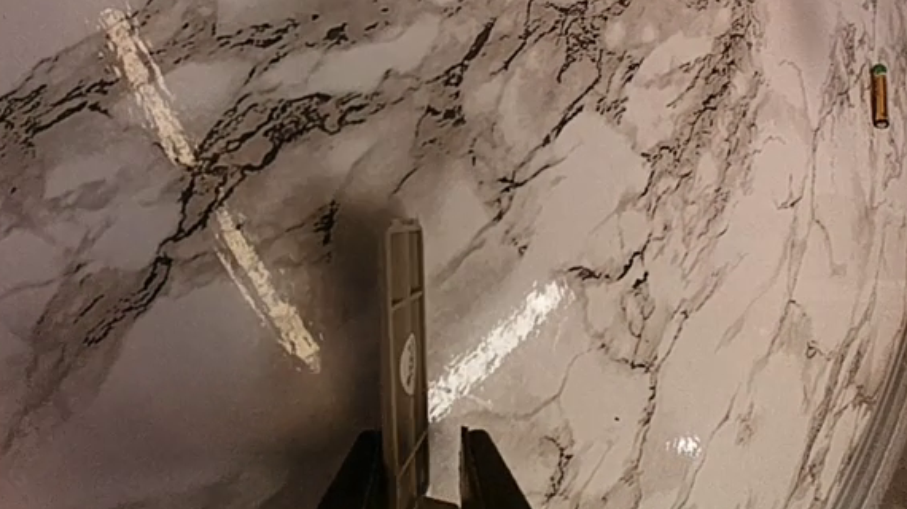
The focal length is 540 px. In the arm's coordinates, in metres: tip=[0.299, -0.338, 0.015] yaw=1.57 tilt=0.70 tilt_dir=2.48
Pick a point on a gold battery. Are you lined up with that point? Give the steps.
Gold battery: at (880, 108)
Going straight down, the gripper lands at: (422, 452)
Error right in the picture ≈ 0.314 m
Error up in the picture ≈ 0.106 m
Picture right, in the arm's axes = (cos(yaw), sin(yaw)) = (cos(1.57), sin(1.57)) = (0.001, 1.000)
Picture up, in the arm's axes = (-sin(yaw), cos(yaw)) = (-1.000, 0.001)
Move = error right × picture right + error up × picture up = 0.314 × (0.001, 1.000) + 0.106 × (-1.000, 0.001) = (-0.106, 0.314) m
Goal = tip + move = (0.299, -0.338) + (-0.106, 0.314) = (0.193, -0.024) m
Length of the move = √((-0.106)² + 0.314²) = 0.331 m
Lined up (within 0.02 m)? 0.331 ≥ 0.02, so no
